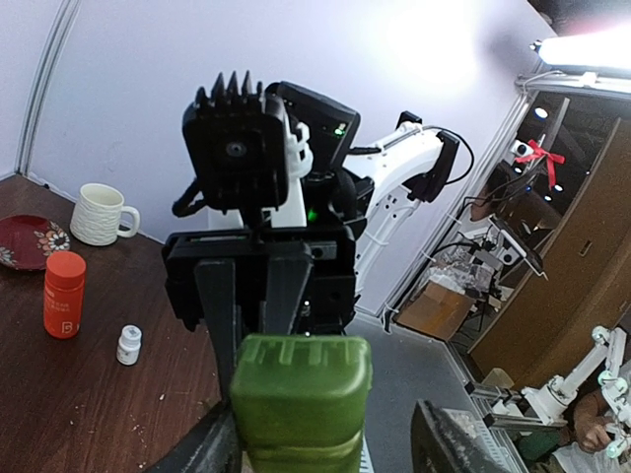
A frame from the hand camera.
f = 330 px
[request] is the robot's hand on the left or right of the small white bottle seen at (130, 339) in this shot?
(A) right
(B) left
[reply] A
[request] Which way in the frame, right or left, does the orange bottle seen at (64, 283) need to be nudged to align with the gripper?
(A) right
(B) left
[reply] A
